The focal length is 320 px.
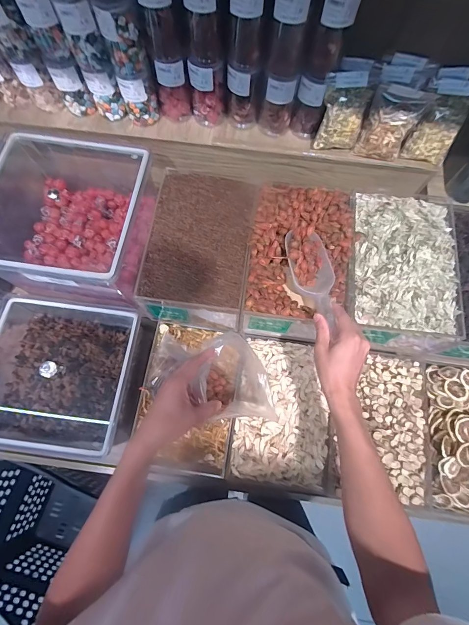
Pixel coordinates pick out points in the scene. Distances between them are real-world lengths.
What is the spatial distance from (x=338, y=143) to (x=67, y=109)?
56.2 centimetres

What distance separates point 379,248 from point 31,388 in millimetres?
763

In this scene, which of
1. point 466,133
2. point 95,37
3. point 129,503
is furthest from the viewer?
point 466,133

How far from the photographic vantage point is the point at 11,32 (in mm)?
538

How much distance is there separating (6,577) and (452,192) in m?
1.603

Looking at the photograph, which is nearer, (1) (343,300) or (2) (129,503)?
(2) (129,503)

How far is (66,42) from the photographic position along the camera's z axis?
548mm

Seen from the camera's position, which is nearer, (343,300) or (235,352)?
(343,300)

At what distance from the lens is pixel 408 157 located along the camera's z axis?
63.5cm

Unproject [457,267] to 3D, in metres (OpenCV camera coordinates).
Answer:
(0.431, -0.087, 0.616)

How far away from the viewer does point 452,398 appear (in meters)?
0.670

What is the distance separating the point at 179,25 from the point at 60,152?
43.7 cm

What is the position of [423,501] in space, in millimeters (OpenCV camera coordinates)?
(368, 368, 620)

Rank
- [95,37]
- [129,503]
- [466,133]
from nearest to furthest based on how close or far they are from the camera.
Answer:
[129,503] → [95,37] → [466,133]

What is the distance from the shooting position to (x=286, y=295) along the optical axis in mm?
608

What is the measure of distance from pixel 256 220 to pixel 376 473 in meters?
0.472

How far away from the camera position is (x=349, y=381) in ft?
1.548

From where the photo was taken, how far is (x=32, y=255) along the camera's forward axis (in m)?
0.686

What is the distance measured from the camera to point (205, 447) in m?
0.665

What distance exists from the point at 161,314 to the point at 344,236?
1.415 ft

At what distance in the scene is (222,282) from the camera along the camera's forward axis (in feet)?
1.962

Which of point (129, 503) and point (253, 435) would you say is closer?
point (129, 503)

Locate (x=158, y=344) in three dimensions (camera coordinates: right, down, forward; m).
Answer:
(-0.168, 0.071, 0.705)
